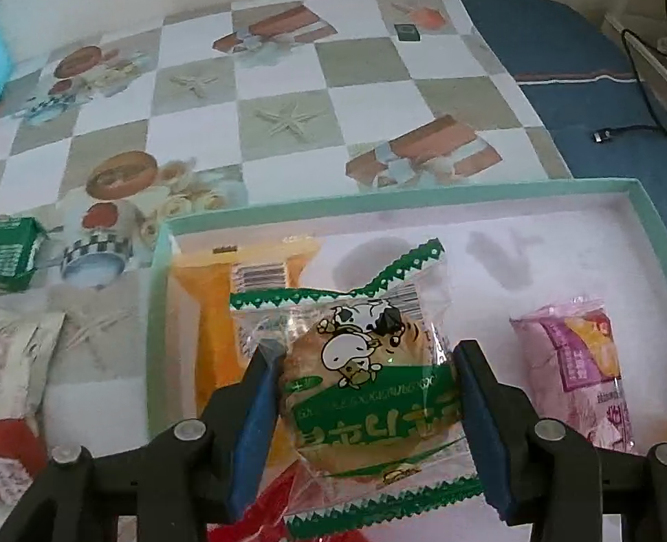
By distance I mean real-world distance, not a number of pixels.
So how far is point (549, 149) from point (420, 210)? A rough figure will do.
Going straight from point (549, 149) to point (420, 210) covers 13 cm.

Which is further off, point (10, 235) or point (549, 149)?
From the camera's viewpoint, the farther of point (10, 235) and point (549, 149) is point (549, 149).

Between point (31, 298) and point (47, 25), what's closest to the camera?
Point (31, 298) and point (47, 25) differ in depth, and the closer of them is point (31, 298).

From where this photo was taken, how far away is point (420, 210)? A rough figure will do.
Point (420, 210) appears at a camera distance of 23 cm.

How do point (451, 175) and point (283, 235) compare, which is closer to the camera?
In the comparison between point (451, 175) and point (283, 235), the closer to the camera is point (283, 235).

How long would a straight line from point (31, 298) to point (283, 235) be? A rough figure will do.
The distance separating point (31, 298) and point (283, 235) is roughly 16 cm.

